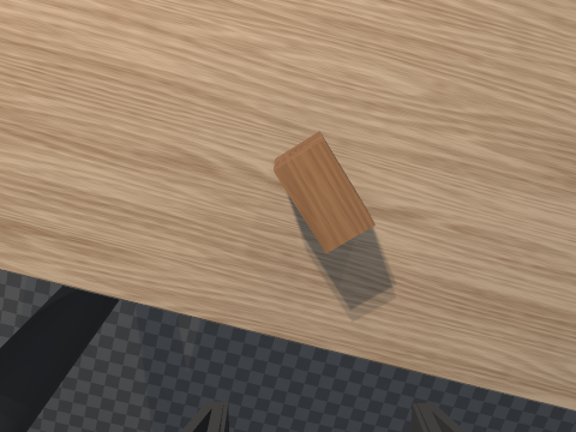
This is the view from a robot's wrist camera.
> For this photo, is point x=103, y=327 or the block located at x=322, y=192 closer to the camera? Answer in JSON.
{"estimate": "block located at x=322, y=192"}
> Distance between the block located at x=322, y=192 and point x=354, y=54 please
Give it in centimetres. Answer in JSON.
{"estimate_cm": 8.1}
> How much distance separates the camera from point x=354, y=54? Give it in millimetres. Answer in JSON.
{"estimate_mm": 308}
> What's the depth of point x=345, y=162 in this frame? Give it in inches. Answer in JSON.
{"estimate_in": 12.8}
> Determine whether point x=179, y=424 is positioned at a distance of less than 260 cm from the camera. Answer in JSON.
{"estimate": true}
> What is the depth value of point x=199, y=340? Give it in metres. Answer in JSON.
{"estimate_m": 1.392}
